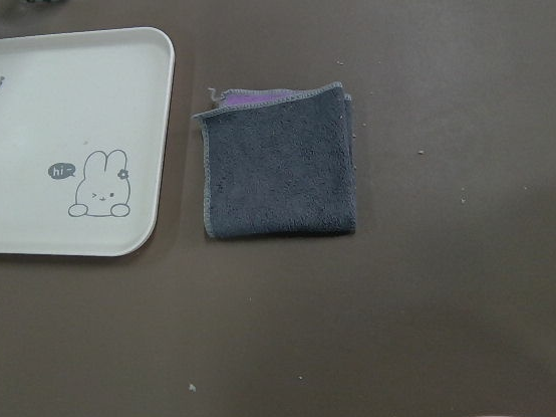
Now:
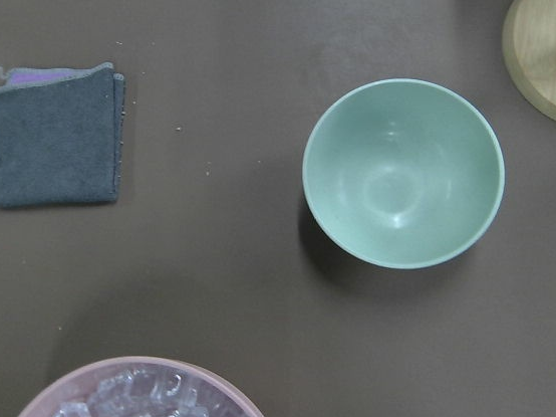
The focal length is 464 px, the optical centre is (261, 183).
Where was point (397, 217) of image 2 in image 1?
out of view
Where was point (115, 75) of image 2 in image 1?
[345, 96]
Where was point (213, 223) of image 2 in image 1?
[478, 257]
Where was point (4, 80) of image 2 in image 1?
[215, 103]
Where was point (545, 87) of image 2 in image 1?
out of view
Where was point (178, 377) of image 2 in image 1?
out of view
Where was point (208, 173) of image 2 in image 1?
[464, 200]
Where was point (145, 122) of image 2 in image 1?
[379, 144]
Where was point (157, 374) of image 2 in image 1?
out of view
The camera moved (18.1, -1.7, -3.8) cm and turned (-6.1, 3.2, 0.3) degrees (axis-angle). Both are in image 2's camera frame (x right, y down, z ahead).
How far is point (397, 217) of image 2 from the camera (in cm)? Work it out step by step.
In image 1: out of view, so can't triangulate
Depth ≈ 36.5 cm
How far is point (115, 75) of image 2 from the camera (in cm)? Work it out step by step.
In image 1: (345, 96)
Lens distortion: small
Without the rotation = (345, 96) rotated by (6.1, -3.2, -0.3) degrees = (320, 44)
Disparity in x = 320 - 115 = 205 px
Pixels from centre = 320 - 261 = 59 px
Depth = (focal length * move right - pixels from centre * move ahead) / disparity = (464 * 18.1 - 59 * (-3.8)) / 205 = (8398.4 - (-224.2)) / 205 = 8622.6 / 205 = 42.1 cm
